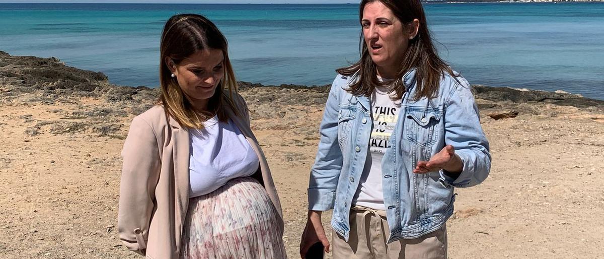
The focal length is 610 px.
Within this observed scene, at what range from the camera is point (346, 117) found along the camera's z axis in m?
2.65

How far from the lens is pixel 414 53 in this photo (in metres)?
2.52

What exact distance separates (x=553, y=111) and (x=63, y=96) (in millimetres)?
9319

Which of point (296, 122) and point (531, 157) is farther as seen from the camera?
point (296, 122)

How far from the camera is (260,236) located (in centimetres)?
250

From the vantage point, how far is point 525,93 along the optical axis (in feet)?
44.8

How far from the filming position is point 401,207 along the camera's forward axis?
2.53 m

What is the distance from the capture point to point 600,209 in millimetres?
5801

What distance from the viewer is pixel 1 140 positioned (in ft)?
25.9

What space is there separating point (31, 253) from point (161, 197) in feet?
10.2

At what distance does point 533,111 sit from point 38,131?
805 cm

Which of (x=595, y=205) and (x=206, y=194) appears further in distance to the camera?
(x=595, y=205)

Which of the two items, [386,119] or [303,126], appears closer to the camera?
[386,119]

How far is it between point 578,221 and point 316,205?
369 cm

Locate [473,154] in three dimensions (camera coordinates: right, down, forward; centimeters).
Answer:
(65, 10, 231)

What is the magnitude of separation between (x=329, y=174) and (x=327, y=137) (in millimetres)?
172

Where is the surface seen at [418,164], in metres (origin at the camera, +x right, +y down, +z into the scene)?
(0.42, 0.12, 2.21)

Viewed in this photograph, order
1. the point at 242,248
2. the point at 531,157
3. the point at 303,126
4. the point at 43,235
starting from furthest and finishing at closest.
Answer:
the point at 303,126 → the point at 531,157 → the point at 43,235 → the point at 242,248

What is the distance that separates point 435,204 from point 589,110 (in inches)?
410

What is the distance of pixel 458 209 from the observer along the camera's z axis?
5809mm

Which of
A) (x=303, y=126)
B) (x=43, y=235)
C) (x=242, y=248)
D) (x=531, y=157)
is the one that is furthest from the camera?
(x=303, y=126)

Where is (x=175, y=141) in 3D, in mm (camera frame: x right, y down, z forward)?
(-495, 48, 2391)

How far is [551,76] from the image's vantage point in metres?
20.7
